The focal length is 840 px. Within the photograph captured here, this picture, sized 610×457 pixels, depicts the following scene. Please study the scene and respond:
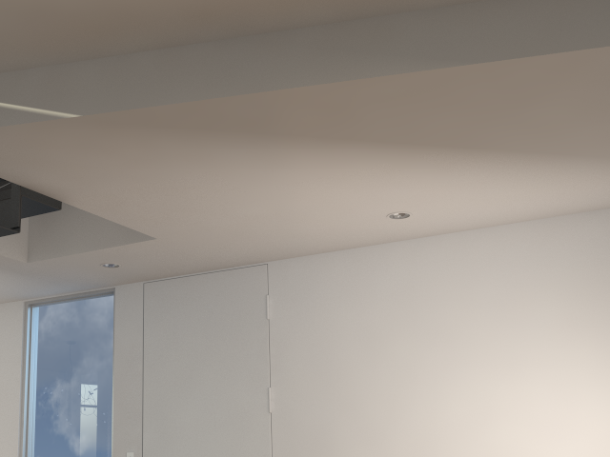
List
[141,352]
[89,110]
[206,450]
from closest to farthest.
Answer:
1. [89,110]
2. [206,450]
3. [141,352]

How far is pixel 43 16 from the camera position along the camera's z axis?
2650mm

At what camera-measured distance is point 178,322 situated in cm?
507

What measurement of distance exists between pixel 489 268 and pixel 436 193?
2.28 ft

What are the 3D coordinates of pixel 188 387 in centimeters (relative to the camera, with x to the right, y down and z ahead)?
(-69, 94, 493)

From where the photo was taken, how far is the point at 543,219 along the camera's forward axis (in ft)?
14.0

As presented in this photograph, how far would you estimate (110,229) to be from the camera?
451 centimetres

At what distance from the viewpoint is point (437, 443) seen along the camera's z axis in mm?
4214

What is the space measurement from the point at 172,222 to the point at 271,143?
108 centimetres

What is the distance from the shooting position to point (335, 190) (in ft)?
12.3

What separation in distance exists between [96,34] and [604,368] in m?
2.70

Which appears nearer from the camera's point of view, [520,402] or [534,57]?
[534,57]

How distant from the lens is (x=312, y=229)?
14.1 ft

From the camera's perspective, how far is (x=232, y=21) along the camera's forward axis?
2743 mm

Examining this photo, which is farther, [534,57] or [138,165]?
[138,165]

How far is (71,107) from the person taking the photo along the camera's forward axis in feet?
9.49

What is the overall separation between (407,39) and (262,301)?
2413 millimetres

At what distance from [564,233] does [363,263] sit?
3.40 ft

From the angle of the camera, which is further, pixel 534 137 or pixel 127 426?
pixel 127 426

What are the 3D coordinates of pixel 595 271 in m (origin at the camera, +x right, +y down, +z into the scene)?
(1.36, 0.21, 4.10)

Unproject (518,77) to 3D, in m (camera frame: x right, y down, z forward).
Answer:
(0.66, -0.47, 2.76)

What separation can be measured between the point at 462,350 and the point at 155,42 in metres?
2.29

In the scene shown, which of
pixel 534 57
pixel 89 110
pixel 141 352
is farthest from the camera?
pixel 141 352
